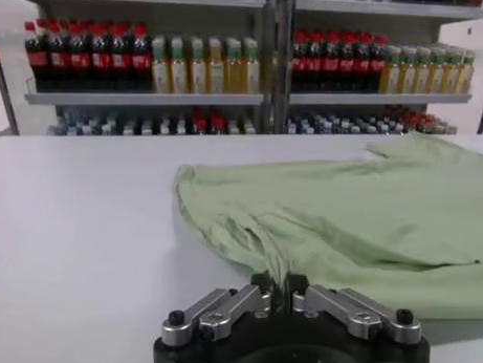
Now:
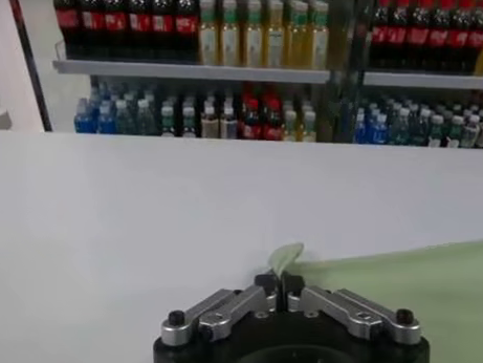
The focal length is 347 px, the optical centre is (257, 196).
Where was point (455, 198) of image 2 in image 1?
[306, 157]
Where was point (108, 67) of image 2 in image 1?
[74, 98]
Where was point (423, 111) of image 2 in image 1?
[344, 124]
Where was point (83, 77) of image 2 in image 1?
[51, 107]
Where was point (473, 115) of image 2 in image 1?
[383, 125]
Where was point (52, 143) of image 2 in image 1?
[51, 141]
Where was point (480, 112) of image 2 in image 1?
[390, 123]
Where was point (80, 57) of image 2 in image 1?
[49, 90]
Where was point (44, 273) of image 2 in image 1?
[65, 194]
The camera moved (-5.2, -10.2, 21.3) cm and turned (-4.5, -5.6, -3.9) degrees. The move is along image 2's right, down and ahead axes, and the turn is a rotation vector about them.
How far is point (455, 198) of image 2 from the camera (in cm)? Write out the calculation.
In image 1: (306, 157)
Lens distortion: small
With the camera's turn undone = (306, 157) rotated by (4.5, 5.6, 3.9) degrees = (346, 133)
Shift in x = 346 - 455 = -109 px
Pixels from centre = 346 - 257 = 89 px
Depth = (focal length × move right - pixels from centre × move ahead) / shift = (347 × (-5.2) - 89 × 21.3) / (-109) = (-1804.4 - 1895.7) / (-109) = -3700.1 / (-109) = 33.9 cm
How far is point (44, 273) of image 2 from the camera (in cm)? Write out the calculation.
In image 1: (65, 194)
Lens distortion: small
With the camera's turn undone = (65, 194) rotated by (4.5, 5.6, 3.9) degrees = (108, 156)
Shift in y = 156 - 273 = -117 px
Pixels from centre = 156 - 196 = -40 px
Depth = (focal length × move down - pixels from centre × move ahead) / shift = (347 × (-10.2) - (-40) × 21.3) / (-117) = (-3539.4 - (-852)) / (-117) = -2687.4 / (-117) = 23.0 cm
